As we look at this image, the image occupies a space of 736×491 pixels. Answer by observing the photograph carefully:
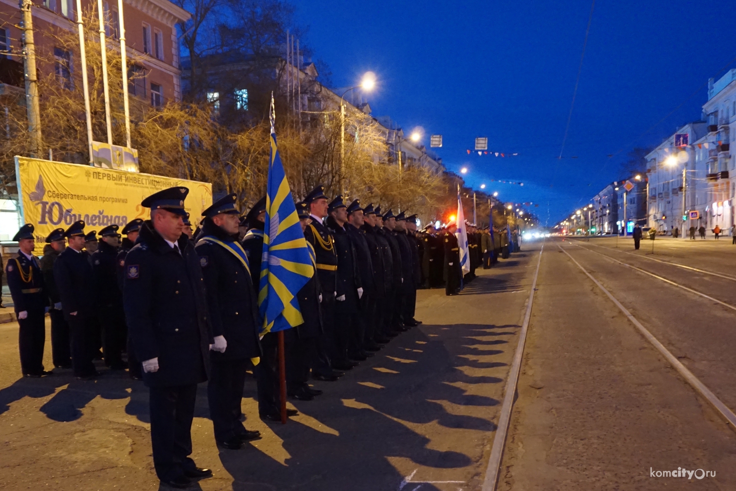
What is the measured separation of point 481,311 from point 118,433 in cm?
855

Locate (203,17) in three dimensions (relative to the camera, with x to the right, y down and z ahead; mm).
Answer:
(-9697, -13421, 33594)

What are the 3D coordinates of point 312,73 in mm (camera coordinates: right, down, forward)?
(-3513, -10846, 35906)

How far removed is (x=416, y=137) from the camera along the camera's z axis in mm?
28812

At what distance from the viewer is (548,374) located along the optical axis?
679 centimetres

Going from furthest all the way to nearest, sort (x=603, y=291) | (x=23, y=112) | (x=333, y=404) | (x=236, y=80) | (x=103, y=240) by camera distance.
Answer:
(x=236, y=80) → (x=23, y=112) → (x=603, y=291) → (x=103, y=240) → (x=333, y=404)

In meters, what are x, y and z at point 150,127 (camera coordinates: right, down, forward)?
(-7.26, -3.94, 19.05)

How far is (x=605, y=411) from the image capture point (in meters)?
5.36

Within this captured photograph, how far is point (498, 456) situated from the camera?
4.32 meters

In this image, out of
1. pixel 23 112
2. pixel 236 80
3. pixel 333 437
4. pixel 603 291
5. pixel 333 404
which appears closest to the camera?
pixel 333 437

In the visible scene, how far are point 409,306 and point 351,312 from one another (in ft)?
11.0

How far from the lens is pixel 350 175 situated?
85.3ft

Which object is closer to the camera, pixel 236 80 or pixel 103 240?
pixel 103 240

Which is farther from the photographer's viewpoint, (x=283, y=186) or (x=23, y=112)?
(x=23, y=112)

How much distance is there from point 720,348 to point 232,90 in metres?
27.1

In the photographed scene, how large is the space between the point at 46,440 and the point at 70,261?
3177 millimetres

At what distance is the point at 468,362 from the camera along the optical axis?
763 cm

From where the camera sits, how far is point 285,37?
33344mm

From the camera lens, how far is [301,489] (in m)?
3.99

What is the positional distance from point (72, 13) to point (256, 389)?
22.0 meters

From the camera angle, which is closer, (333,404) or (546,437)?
(546,437)

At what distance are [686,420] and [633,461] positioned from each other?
1165 millimetres

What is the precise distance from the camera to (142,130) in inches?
739
